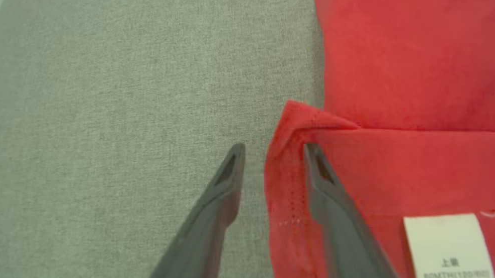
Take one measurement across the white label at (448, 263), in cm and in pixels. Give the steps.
Actual size: about 2.7 cm
Opposite edges: (414, 270), (489, 255)
Apparent size = sqrt((489 - 414)^2 + (270 - 255)^2) = 76 px
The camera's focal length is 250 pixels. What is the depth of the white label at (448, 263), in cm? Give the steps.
Depth = focal length * actual size / apparent size = 250 * 2.7 / 76 = 8.9 cm
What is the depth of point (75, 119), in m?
0.158
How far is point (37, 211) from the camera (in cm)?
14.6
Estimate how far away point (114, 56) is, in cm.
16.7
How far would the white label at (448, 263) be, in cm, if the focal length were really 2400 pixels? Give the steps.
Depth = focal length * actual size / apparent size = 2400 * 2.7 / 76 = 85.3 cm
